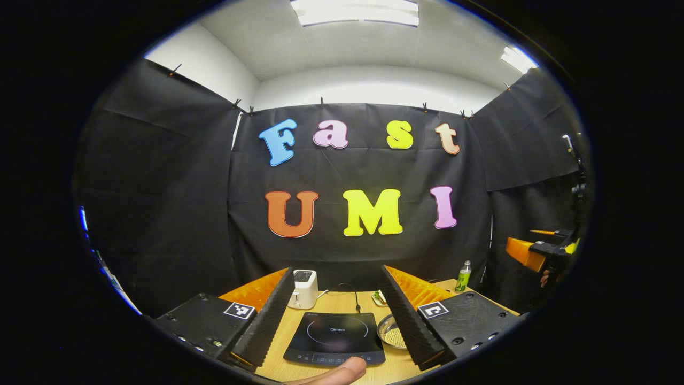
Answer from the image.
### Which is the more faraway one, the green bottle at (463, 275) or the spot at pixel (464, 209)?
spot at pixel (464, 209)

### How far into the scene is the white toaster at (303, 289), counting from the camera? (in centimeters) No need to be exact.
56

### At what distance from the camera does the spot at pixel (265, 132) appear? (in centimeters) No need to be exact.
102

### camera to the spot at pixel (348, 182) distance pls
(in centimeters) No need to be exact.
98

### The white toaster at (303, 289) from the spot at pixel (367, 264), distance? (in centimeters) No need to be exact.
43

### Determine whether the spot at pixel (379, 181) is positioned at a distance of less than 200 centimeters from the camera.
Yes

